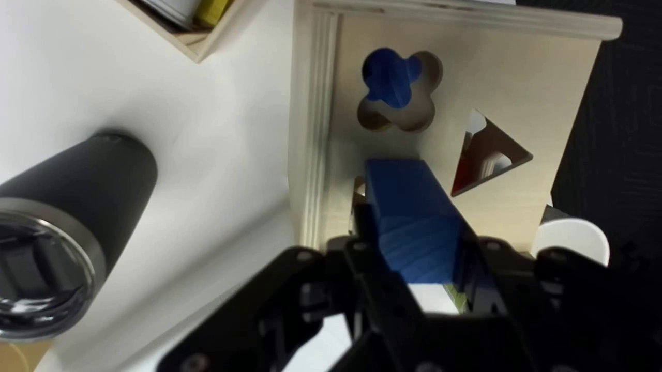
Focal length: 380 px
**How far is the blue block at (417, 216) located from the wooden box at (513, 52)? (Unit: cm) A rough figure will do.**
10 centimetres

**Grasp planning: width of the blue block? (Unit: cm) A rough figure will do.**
3 centimetres

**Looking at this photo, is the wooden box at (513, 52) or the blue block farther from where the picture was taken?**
the wooden box

